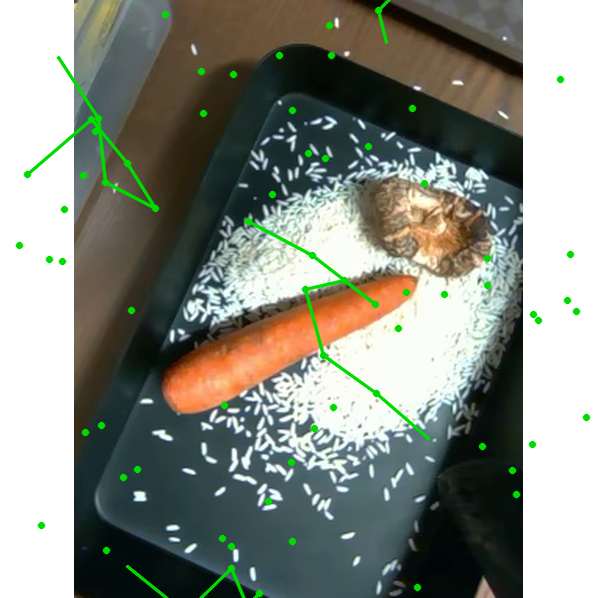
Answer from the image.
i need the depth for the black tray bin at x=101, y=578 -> 9.8 in
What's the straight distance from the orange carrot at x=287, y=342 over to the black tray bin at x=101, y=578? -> 5.3 in
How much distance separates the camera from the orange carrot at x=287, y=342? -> 9.9 in
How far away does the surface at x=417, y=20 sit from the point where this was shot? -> 10.5 in
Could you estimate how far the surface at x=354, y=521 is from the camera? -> 11.0 in
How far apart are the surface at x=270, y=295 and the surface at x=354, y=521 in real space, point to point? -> 4.9 in
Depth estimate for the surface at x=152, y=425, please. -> 10.7 in
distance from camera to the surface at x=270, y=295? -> 10.6 in
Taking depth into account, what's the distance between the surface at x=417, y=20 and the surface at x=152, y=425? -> 10.3 in
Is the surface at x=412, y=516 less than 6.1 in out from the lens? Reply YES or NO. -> NO
